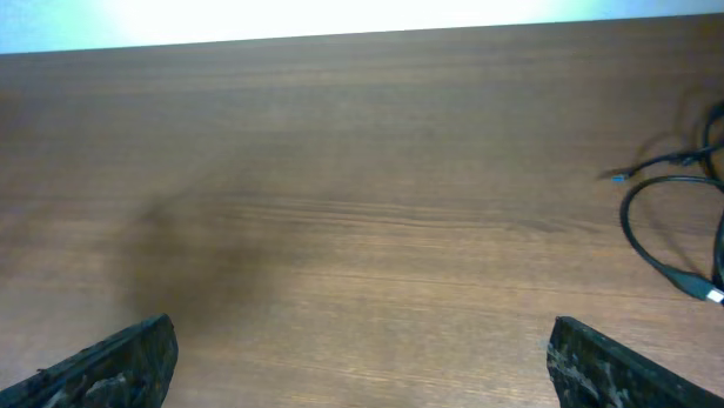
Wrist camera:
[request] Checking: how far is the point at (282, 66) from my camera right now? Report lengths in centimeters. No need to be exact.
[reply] It's roughly 70 cm from the lens.
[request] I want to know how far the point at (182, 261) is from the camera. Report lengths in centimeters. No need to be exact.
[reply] Roughly 49 cm.
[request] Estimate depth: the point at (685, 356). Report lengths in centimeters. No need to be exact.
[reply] It's about 36 cm away.
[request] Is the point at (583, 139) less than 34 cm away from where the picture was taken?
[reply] No.
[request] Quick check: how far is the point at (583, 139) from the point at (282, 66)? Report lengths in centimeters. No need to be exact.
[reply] Around 51 cm.
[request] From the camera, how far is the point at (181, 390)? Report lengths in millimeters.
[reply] 404 mm, roughly.
